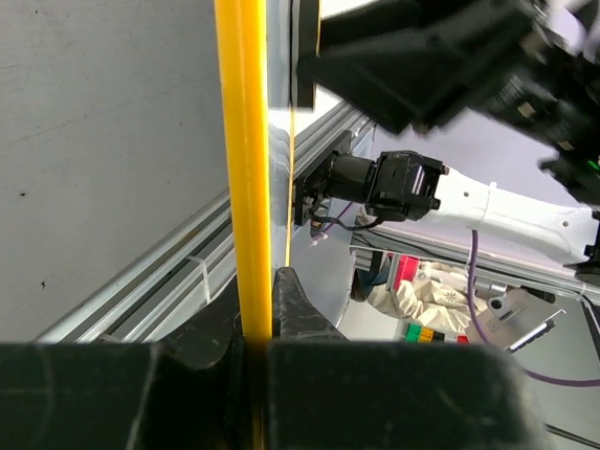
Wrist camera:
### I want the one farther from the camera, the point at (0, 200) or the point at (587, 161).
point at (587, 161)

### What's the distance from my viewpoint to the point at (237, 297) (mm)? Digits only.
107

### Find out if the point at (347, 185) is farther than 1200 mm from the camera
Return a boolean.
false

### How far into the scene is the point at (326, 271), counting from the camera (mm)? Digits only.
767

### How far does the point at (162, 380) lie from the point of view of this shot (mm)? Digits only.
41

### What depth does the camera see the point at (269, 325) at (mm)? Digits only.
85

